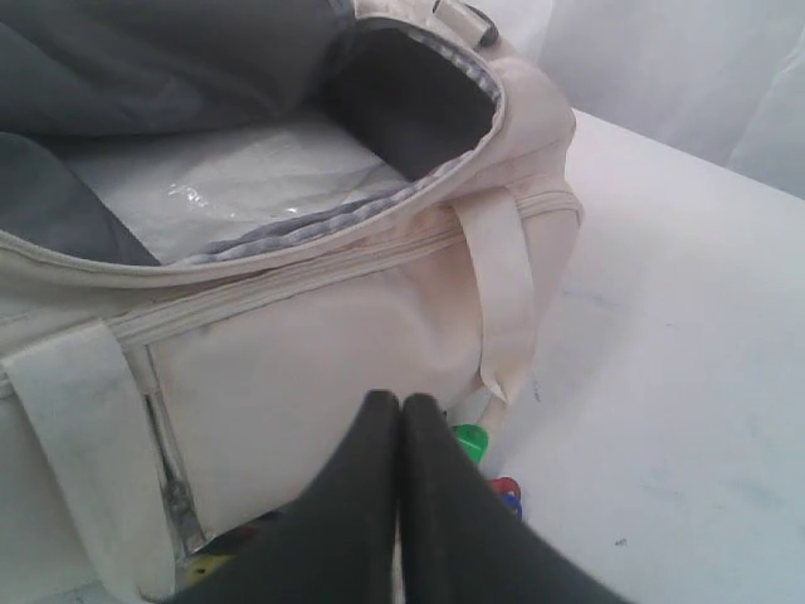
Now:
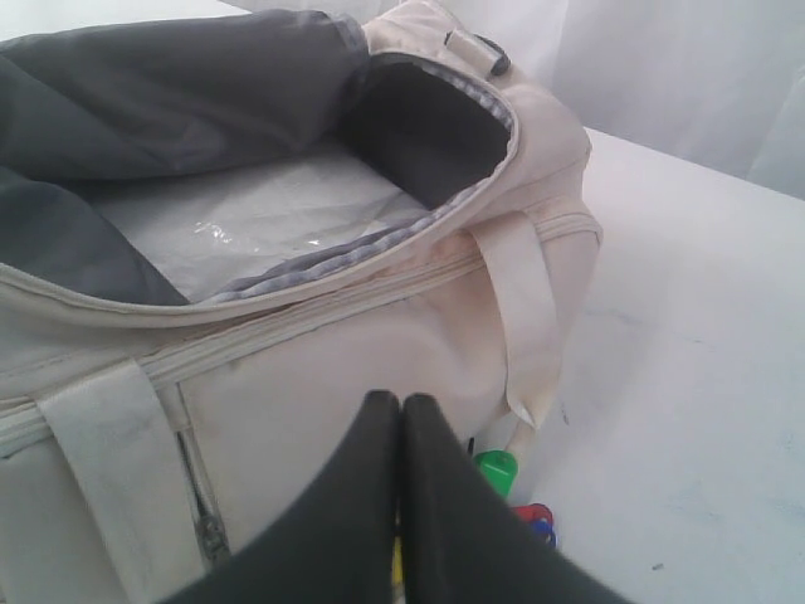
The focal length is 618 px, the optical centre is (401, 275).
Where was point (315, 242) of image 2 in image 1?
[293, 209]
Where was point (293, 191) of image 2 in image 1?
[273, 157]
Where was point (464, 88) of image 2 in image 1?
[451, 58]
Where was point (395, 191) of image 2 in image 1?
[377, 162]
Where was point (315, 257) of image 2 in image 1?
[293, 223]
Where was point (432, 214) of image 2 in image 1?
[413, 185]
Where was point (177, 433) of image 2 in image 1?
[146, 396]
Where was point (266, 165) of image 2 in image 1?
[245, 129]
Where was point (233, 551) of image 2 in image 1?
[202, 522]
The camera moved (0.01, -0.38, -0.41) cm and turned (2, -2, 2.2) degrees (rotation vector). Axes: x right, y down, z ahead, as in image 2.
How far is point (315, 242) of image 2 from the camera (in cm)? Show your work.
Match in image 1: (293, 209)
Lens distortion: small
Corrected for the turn = (293, 209) rotated by (-2, 2, -2.2) degrees = (313, 235)
Shift in y = 235 − 242 = -7 px, too small to triangulate
Estimated depth ≈ 42.6 cm
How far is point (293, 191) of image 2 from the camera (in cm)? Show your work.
Match in image 1: (273, 157)
Lens distortion: small
Corrected for the turn = (273, 157) rotated by (-2, 2, -2.2) degrees = (292, 184)
Shift in y = 184 − 191 = -7 px, too small to triangulate
Estimated depth ≈ 46.1 cm
